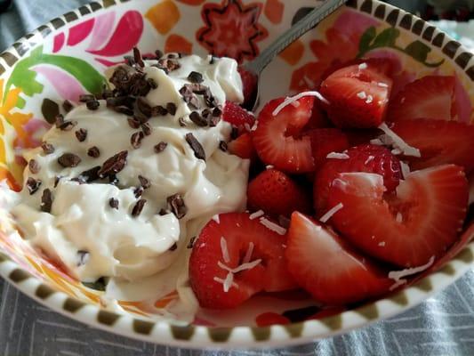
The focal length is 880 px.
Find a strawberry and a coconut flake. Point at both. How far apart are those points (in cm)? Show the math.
Strawberry: pixel (401, 213), depth ≈ 24.6 cm
Coconut flake: pixel (296, 98), depth ≈ 27.6 cm
Offset in the image plane ≈ 4.4 cm
Depth offset = 27.6 − 24.6 = 3.0 cm
Total distance = √(offset in the image plane² + depth offset²) = √(4.4² + 3.0²) = 5.3 cm
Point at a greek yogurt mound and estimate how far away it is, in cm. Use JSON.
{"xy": [136, 171], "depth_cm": 27.1}
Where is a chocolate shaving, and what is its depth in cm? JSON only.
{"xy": [114, 165], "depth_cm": 26.9}
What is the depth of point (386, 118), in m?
0.28
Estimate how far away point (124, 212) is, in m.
0.26
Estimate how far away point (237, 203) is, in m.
0.27
